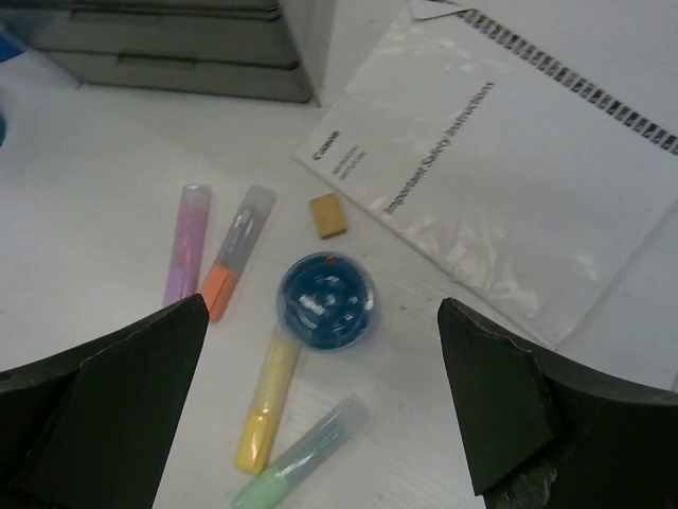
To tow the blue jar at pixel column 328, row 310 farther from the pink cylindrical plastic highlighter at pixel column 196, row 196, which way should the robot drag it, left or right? Right
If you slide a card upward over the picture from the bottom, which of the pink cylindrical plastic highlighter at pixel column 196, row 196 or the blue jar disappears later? The pink cylindrical plastic highlighter
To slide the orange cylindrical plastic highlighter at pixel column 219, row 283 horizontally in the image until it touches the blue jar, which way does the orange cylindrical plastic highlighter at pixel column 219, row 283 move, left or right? Right
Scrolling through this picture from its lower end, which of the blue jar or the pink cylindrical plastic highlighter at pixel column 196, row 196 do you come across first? The blue jar
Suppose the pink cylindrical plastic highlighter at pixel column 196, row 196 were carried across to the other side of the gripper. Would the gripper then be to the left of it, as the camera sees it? Yes
